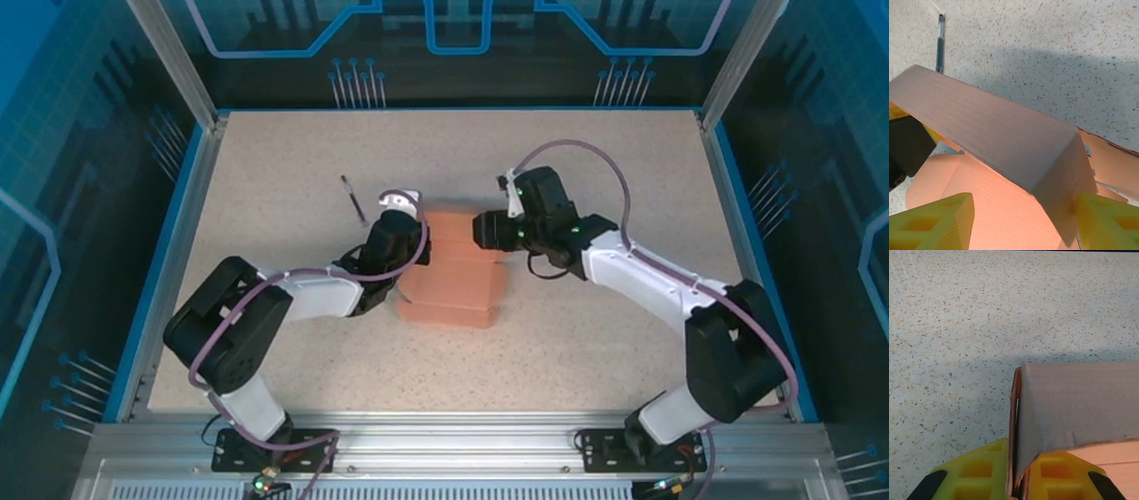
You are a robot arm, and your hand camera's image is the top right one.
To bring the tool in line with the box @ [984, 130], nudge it left.
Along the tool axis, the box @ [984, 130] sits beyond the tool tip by 0.8 in.
